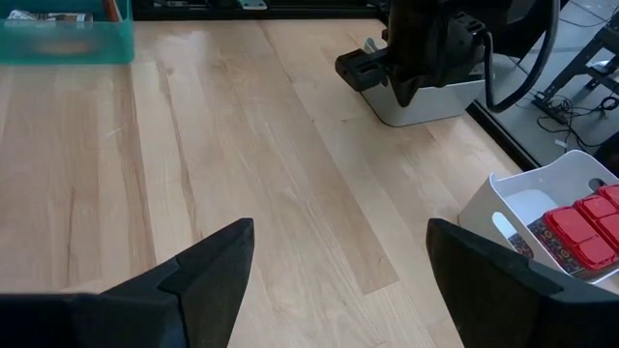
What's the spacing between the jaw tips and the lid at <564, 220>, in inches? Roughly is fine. 13 in
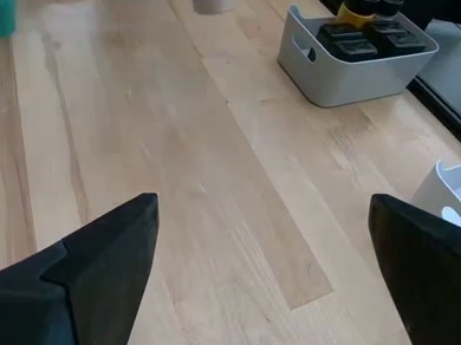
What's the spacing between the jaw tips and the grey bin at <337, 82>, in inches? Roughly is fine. 16 in
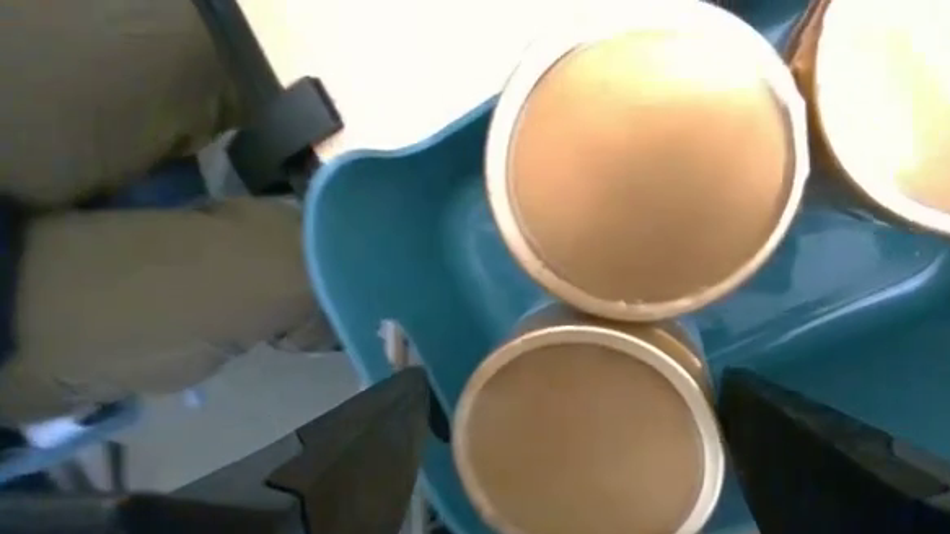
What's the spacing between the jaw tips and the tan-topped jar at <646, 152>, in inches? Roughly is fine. 2 in
